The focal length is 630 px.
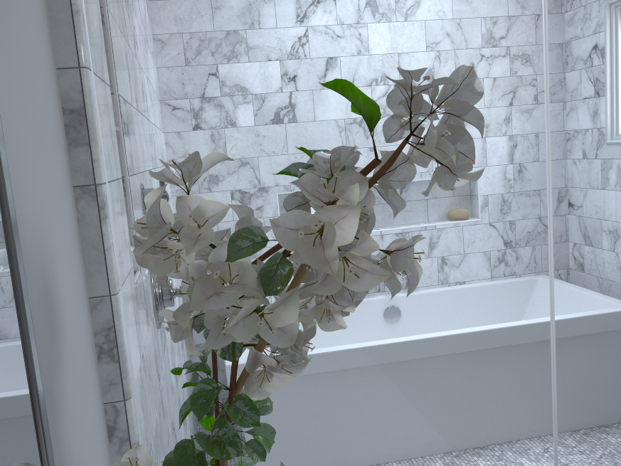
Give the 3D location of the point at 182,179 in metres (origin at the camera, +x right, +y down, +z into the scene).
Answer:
(-0.11, -0.05, 0.55)

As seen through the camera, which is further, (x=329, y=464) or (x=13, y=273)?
(x=329, y=464)

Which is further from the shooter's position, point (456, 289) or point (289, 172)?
point (456, 289)

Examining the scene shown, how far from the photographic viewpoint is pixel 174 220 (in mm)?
609

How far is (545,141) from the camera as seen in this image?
4.89 metres

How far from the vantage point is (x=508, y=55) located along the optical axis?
17.6ft

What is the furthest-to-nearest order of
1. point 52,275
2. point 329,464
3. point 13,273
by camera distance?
point 329,464 → point 52,275 → point 13,273

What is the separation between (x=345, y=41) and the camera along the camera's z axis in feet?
18.5

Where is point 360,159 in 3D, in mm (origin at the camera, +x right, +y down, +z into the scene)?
(423, -621, 5370)

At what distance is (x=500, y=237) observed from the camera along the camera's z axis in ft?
16.2

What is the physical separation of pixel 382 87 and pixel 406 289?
5.89 feet

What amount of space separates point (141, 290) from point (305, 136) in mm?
2230

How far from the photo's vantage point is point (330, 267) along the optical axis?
1.61 ft

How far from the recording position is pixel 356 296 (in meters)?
0.59

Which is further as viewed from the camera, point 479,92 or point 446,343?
point 446,343

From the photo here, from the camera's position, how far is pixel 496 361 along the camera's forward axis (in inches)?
154

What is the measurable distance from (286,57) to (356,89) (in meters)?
5.40

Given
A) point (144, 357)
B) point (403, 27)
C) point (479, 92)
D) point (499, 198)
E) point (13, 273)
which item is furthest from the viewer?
point (403, 27)

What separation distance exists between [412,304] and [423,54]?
2.21 m

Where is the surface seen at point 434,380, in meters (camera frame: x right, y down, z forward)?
(0.78, 0.93, 3.96)

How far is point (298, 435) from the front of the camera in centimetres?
410

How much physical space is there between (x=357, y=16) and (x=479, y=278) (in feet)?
8.48

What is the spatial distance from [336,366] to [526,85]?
2883mm
